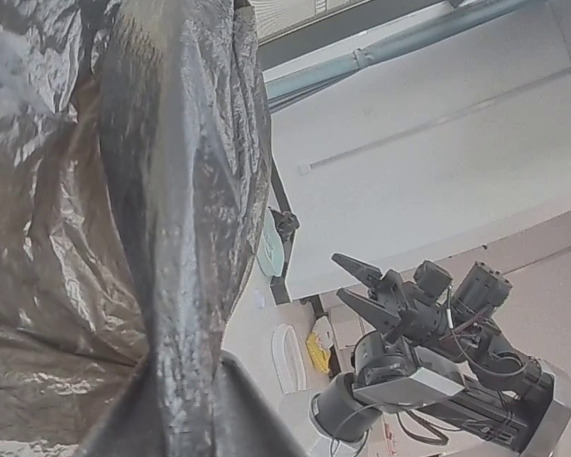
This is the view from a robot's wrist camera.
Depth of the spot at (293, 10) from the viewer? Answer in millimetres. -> 1750 mm, roughly.
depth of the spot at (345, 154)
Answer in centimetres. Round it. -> The spot at (345, 154) sits about 301 cm away.
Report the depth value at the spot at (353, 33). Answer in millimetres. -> I'd estimate 2049 mm.
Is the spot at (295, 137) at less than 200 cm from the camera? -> nope
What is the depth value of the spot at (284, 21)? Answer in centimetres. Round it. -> Roughly 185 cm.
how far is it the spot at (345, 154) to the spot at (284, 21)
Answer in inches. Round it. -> ~53 in
